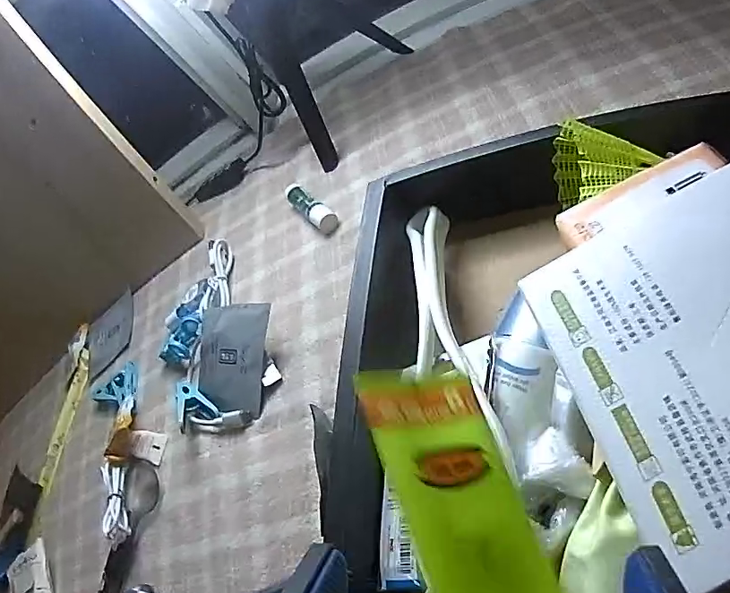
**Can you measure the surface at (646, 158) to the surface at (144, 399)?**
Estimated: 15.9in.

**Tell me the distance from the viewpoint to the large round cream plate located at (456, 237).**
I can't spot any large round cream plate.

**For my depth test, please say which of the surface at (622, 365) and the surface at (563, 26) is the farther object.**
It's the surface at (563, 26).

